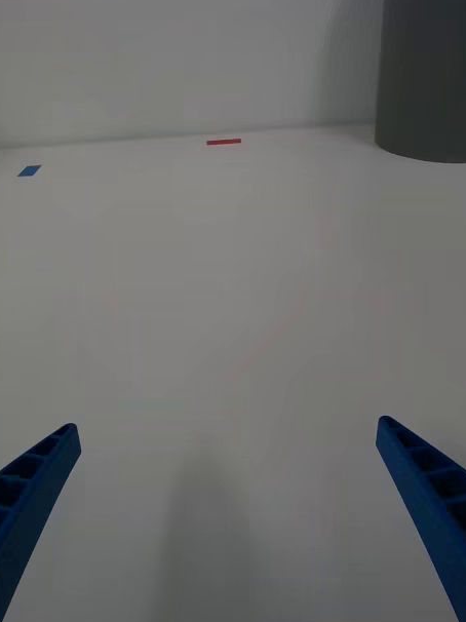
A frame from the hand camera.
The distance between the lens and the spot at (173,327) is 10.2 in.
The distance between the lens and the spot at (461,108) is 15.9 in.
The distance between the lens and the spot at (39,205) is 16.3 in.
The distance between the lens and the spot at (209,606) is 5.6 in.
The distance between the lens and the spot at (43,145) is 22.3 in.
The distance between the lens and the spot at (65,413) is 8.3 in.
